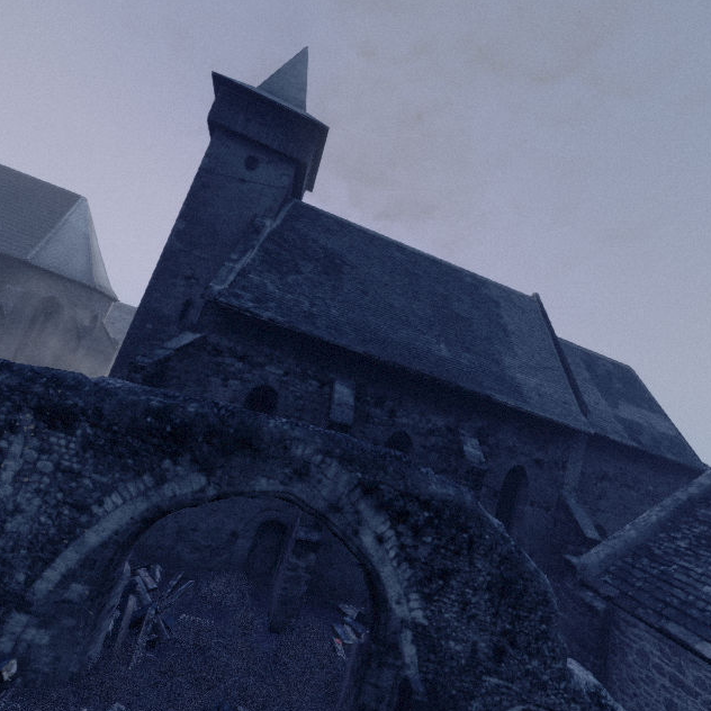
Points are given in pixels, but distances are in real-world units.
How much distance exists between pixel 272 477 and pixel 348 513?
1432mm

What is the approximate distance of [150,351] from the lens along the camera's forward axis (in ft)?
30.3

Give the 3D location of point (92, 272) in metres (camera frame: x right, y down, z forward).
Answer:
(-13.69, -4.31, 18.75)

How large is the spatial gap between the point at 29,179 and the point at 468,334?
23900 mm

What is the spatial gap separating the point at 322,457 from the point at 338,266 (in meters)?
8.73

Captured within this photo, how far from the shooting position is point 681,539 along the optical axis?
9.99 m

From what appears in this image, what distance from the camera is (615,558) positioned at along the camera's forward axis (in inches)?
404

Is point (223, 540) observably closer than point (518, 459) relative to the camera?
Yes

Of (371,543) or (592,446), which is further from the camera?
(592,446)

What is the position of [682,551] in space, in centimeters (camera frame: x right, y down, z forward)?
(874, 525, 963)

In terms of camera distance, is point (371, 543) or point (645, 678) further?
point (645, 678)

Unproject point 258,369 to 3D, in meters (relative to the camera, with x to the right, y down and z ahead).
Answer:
(-2.78, 0.40, 10.29)

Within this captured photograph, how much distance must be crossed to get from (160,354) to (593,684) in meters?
11.4

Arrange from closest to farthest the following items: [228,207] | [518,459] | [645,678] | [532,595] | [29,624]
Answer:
[29,624] < [532,595] < [645,678] < [518,459] < [228,207]

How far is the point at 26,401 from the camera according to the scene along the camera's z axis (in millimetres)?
5604

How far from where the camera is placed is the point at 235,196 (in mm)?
13100

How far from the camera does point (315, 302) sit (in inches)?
454

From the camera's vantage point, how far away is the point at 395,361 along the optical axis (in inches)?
423

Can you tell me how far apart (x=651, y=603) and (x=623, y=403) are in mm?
8883

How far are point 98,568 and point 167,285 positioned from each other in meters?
9.07

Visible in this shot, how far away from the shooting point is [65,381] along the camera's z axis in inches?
231

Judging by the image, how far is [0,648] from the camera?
5.23 meters

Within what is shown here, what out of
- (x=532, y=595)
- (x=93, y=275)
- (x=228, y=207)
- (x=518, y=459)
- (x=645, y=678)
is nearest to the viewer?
(x=532, y=595)
